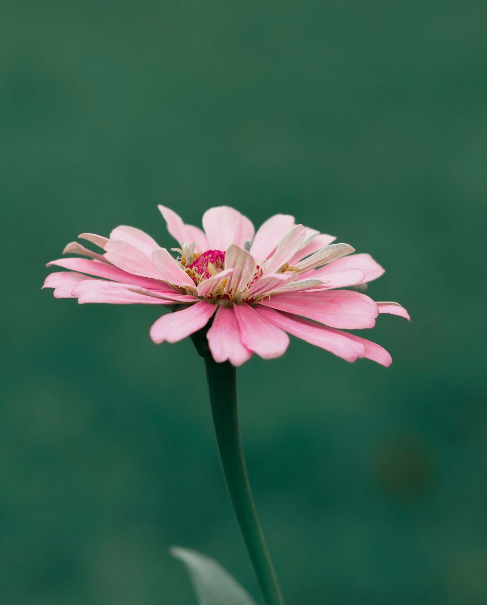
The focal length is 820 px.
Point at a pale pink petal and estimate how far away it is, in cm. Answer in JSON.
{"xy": [367, 345], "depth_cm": 14.4}
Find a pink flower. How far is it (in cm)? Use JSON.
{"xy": [234, 284], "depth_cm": 14.6}
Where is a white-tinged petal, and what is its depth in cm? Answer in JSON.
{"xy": [343, 278], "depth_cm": 15.2}
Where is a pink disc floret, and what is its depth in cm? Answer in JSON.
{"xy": [204, 261], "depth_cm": 15.6}
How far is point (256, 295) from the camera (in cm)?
14.7
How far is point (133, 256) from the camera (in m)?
0.15
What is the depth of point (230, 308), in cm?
14.7
